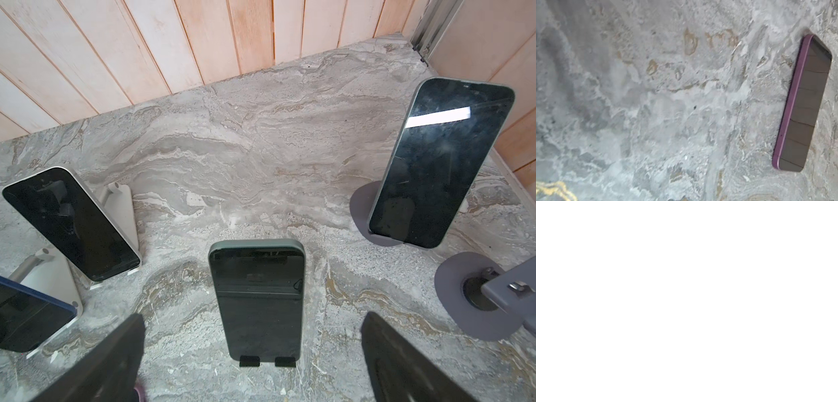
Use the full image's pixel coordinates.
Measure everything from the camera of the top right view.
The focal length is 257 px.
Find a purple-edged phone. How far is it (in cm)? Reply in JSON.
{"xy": [804, 103], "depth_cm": 29.4}
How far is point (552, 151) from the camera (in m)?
0.12
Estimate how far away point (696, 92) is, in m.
0.19
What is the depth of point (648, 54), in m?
0.15
